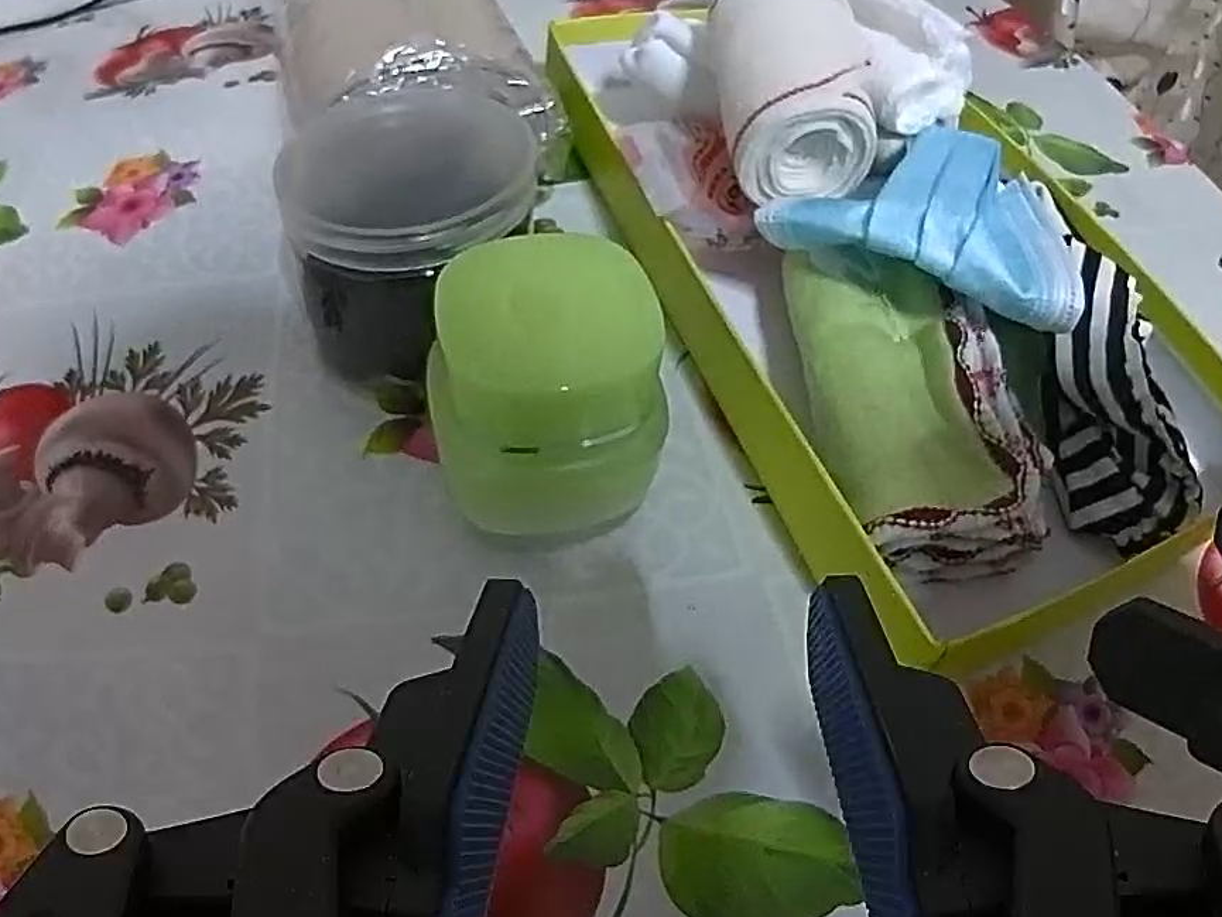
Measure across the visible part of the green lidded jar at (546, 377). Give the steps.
Actual size ≈ 7.0 cm
Endpoints: (543, 234), (550, 540)
Size in the image = √((550 - 543)² + (540 - 234)²) = 306 px
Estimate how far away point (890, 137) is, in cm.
26.8
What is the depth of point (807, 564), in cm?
21.1
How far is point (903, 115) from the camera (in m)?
0.263
